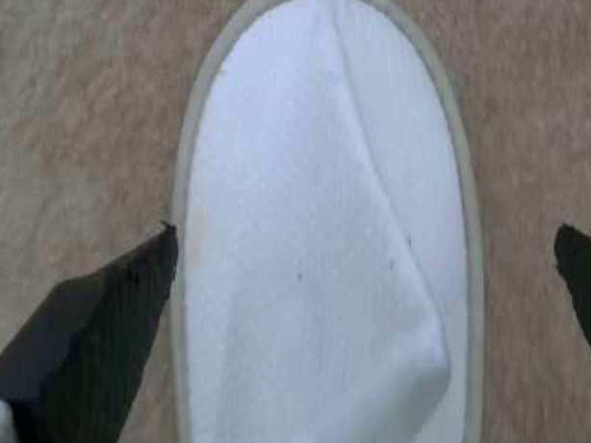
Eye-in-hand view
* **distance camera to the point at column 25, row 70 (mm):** 188
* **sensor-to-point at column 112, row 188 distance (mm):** 170
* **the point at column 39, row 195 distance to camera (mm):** 172
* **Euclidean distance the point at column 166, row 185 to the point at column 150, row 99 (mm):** 27
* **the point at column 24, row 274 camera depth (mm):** 165
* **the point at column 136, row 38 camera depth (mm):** 186
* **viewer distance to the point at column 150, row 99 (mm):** 178
